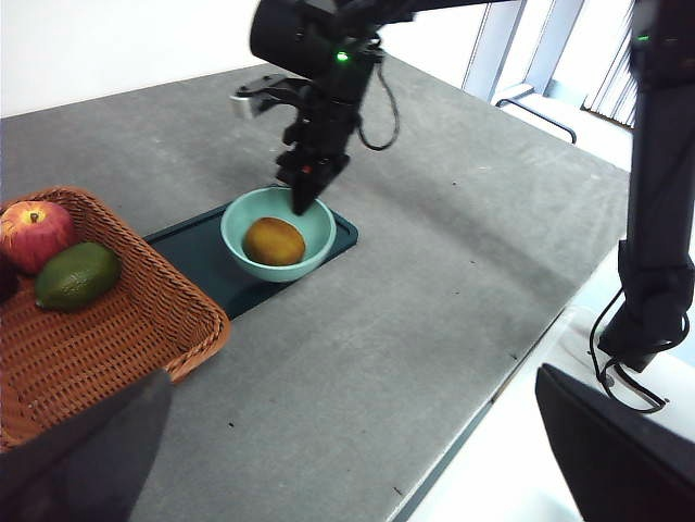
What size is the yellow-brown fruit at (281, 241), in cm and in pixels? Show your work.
True span ≈ 7.0 cm
Edges: (243, 241), (304, 241)
Span in the image = 304 - 243 = 61 px
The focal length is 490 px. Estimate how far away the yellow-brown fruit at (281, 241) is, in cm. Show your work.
Distance = focal length · true span / span in the image = 490 · 7.0 / 61 = 56.2 cm
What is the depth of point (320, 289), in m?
0.591
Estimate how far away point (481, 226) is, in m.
0.750
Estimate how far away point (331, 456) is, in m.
0.441
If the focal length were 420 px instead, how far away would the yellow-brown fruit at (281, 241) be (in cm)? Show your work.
Distance = focal length · true span / span in the image = 420 · 7.0 / 61 = 48.2 cm
